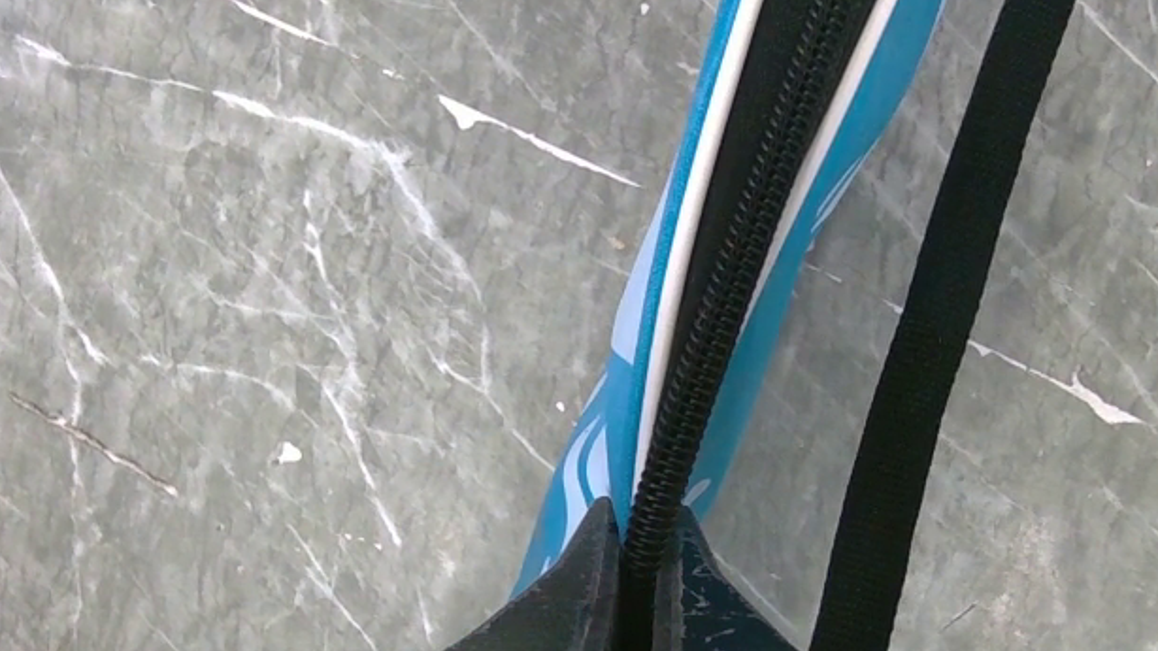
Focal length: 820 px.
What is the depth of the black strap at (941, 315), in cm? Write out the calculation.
Actual size ≈ 2.8 cm
Endpoints: (905, 305), (972, 325)
Size in the image = √((972 − 905)² + (325 − 305)²) = 70 px
Depth = focal length × actual size / size in the image = 820 × 2.8 / 70 = 32.8 cm
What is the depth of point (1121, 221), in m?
0.321
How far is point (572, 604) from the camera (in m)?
0.094
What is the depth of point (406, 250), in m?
0.369
